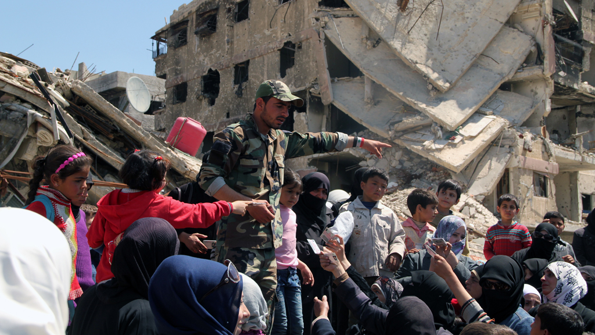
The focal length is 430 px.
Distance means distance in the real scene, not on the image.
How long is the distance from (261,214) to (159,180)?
67cm

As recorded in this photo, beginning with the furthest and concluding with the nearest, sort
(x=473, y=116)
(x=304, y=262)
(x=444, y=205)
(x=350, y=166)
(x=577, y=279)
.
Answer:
(x=350, y=166) → (x=473, y=116) → (x=444, y=205) → (x=304, y=262) → (x=577, y=279)

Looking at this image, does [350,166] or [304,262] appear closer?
[304,262]

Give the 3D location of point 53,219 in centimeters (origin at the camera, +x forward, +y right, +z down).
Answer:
(267, -151, 32)

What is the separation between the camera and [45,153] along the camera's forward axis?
7992 mm

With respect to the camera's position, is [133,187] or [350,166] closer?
[133,187]

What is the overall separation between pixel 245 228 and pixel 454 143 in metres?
10.5

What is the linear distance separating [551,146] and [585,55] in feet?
16.0

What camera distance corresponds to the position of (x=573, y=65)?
50.6 ft

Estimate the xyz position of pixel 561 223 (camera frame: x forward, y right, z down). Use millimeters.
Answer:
(5848, 3569, 758)

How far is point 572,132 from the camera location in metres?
17.6

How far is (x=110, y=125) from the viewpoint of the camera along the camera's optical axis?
9547 mm

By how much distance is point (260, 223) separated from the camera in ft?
9.78

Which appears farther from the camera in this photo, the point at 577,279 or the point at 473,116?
the point at 473,116

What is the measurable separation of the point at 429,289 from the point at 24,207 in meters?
2.54

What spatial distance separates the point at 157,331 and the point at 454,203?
3.73 meters

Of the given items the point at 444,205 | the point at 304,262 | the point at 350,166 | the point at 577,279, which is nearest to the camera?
the point at 577,279

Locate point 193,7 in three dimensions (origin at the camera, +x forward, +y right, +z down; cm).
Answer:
(2055, -495, -757)

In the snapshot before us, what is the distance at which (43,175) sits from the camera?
2867 millimetres

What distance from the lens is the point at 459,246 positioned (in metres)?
3.79

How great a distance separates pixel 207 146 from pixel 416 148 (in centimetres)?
1081

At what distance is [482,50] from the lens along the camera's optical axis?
1329 cm

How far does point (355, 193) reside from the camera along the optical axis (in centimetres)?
482
